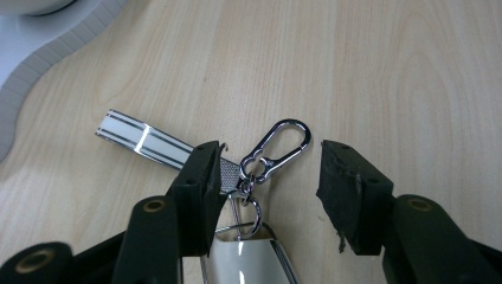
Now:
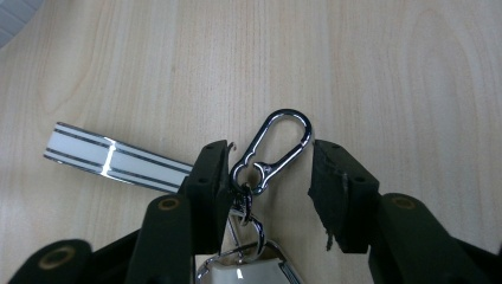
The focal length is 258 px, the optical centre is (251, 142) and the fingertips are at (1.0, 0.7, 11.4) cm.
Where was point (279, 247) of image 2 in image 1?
[272, 228]
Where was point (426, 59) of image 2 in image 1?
[413, 91]
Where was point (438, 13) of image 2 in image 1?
[426, 56]
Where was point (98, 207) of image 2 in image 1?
[128, 181]
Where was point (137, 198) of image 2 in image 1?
[161, 177]
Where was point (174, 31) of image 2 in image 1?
[210, 51]
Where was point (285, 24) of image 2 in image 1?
[299, 53]
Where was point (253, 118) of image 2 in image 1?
[264, 124]
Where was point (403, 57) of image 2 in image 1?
[393, 87]
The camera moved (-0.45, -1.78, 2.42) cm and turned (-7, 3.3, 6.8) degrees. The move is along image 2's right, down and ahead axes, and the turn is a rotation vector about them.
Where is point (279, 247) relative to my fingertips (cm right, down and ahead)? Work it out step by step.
In image 1: (272, 228)
Lens distortion: small
With the camera's turn undone = (272, 228) rotated by (7, -3.3, -6.8) degrees = (265, 192)
Shift in y = 192 - 247 = -55 px
Pixels from centre = 192 - 142 = 50 px
Depth = (focal length × move down - pixels from centre × move ahead) / shift = (258 × (-1.78) - 50 × 2.42) / (-55) = (-459.24 - 121) / (-55) = -580.24 / (-55) = 10.5 cm
Right of the camera = (x - centre x) × depth / focal length = (279 - 251) × 10.5 / 258 = 1.1 cm
Down from the camera = (y - centre y) × depth / focal length = (247 - 142) × 10.5 / 258 = 4.3 cm
Offset = (right, down, depth) - fingertips = (1.1, 4.3, 10.5) - (1.0, 0.7, 11.4) = (0.1, 3.6, -0.9) cm
Between the fingers? no
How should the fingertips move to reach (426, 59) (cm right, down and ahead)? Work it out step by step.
In image 1: (413, 91)
Lens distortion: small
With the camera's turn undone = (413, 91) rotated by (7, -3.3, -6.8) degrees = (389, 41)
Shift in x = 389 - 426 = -37 px
Pixels from centre = 389 - 251 = 138 px
Depth = (focal length × move right - pixels from centre × move ahead) / shift = (258 × (-0.45) - 138 × 2.42) / (-37) = (-116.1 - 333.96) / (-37) = -450.06 / (-37) = 12.2 cm
Right of the camera = (x - centre x) × depth / focal length = (426 - 251) × 12.2 / 258 = 8.3 cm
Down from the camera = (y - centre y) × depth / focal length = (59 - 142) × 12.2 / 258 = -3.9 cm
Offset = (right, down, depth) - fingertips = (8.3, -3.9, 12.2) - (1.0, 0.7, 11.4) = (7.3, -4.6, 0.8) cm
Between the fingers? no
